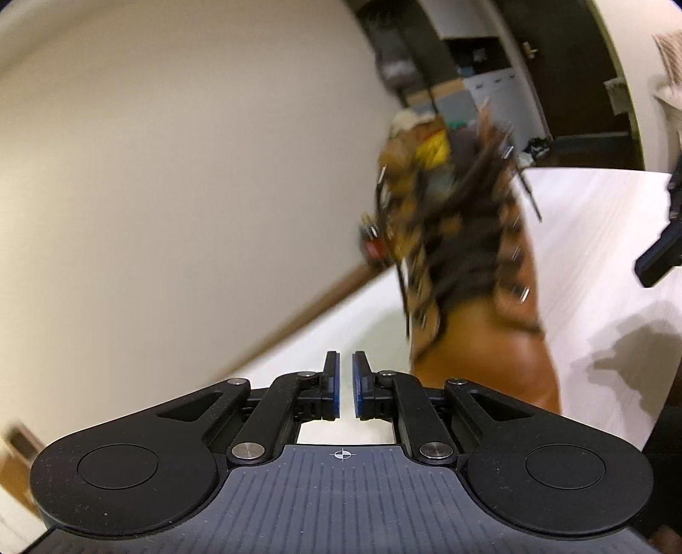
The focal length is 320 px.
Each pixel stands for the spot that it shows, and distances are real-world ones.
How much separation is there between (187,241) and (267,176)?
597 mm

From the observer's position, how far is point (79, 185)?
3.955 ft

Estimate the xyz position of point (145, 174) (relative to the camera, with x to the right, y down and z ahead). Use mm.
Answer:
(-1044, -571, 1400)

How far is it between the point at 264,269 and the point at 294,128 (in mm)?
895

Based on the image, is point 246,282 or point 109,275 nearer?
point 109,275

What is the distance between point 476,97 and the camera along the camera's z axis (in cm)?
209.9

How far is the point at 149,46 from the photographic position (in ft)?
3.951

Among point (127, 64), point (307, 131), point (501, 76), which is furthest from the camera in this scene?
point (501, 76)

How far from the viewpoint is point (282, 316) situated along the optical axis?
1973mm

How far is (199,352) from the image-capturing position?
5.657 ft

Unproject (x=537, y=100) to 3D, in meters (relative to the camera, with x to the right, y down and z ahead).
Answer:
(2.112, -1.956, 2.537)

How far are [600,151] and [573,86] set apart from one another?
2.405ft

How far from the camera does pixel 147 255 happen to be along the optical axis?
4.878 feet

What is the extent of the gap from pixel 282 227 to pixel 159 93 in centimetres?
112.2

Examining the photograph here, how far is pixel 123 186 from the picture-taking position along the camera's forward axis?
4.421ft

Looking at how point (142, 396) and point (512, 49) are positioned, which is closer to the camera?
point (142, 396)

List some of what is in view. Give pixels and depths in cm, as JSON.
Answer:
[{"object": "dark door", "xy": [567, 64], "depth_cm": 197.5}]

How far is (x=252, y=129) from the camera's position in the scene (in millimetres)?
1664
